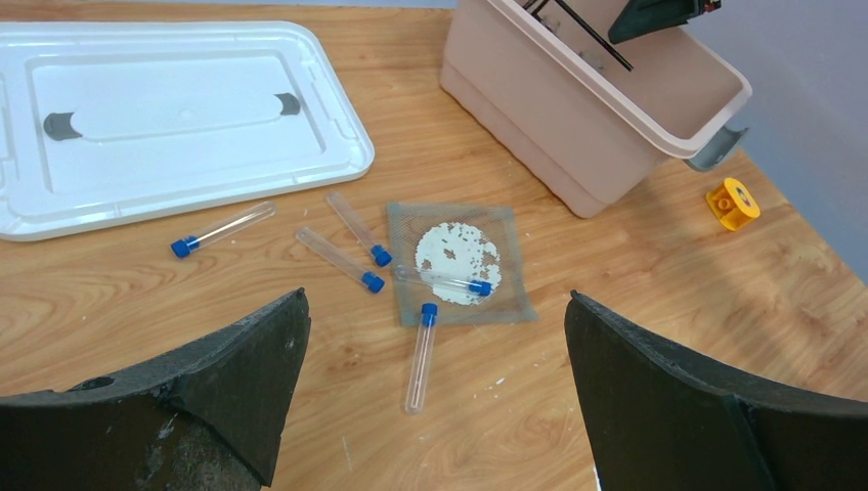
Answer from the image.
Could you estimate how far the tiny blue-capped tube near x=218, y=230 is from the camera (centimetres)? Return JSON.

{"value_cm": 35.2}

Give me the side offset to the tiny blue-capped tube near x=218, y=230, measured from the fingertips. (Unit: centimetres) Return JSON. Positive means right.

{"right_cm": -17.8}

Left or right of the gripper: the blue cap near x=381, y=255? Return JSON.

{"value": "left"}

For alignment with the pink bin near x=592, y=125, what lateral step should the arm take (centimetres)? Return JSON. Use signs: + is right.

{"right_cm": 13.6}

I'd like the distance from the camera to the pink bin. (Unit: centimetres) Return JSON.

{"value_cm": 39.8}

